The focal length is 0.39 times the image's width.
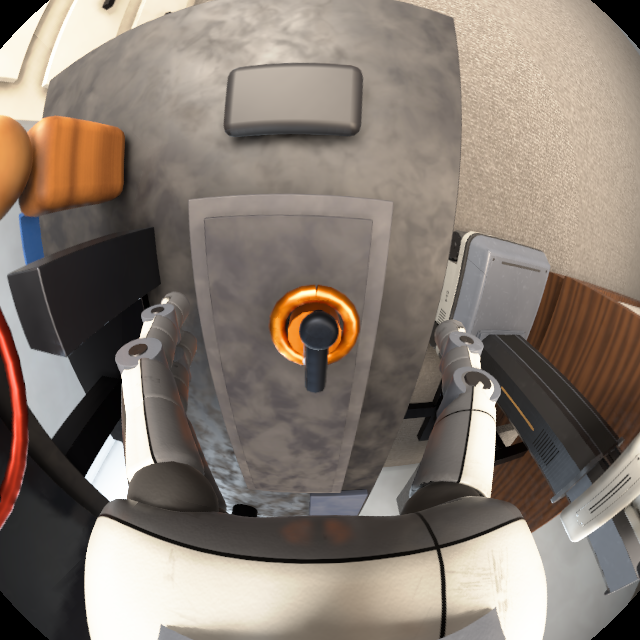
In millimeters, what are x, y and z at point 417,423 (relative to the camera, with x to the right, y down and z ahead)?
(634, 673, 1466)

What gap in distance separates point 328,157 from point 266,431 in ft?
1.17

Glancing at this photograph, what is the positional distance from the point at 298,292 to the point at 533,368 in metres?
0.88

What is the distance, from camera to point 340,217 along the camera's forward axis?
0.705 feet

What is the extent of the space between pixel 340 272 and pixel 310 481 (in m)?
0.40

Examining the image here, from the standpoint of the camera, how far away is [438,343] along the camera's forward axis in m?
0.12

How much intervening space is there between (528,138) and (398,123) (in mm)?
1271

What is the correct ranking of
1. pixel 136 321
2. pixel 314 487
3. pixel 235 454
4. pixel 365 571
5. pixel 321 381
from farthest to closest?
1. pixel 314 487
2. pixel 235 454
3. pixel 136 321
4. pixel 321 381
5. pixel 365 571

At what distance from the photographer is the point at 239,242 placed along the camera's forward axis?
0.22m

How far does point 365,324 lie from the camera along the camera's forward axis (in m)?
0.27

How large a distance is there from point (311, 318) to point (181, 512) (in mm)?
99

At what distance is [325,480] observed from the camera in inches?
16.20

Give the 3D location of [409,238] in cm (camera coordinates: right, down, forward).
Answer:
(9.4, -8.6, 24.6)

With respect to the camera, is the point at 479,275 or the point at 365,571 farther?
the point at 479,275

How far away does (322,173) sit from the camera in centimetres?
21.6

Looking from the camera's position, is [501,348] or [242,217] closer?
[242,217]

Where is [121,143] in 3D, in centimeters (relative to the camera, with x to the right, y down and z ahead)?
(-21.6, -19.2, 16.5)

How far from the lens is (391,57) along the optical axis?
0.15 m

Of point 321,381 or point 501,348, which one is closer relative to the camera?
point 321,381

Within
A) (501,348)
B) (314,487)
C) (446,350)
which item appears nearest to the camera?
(446,350)

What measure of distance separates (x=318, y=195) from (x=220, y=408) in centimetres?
30.0

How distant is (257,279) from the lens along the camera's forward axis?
0.783ft

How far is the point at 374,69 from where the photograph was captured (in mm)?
161
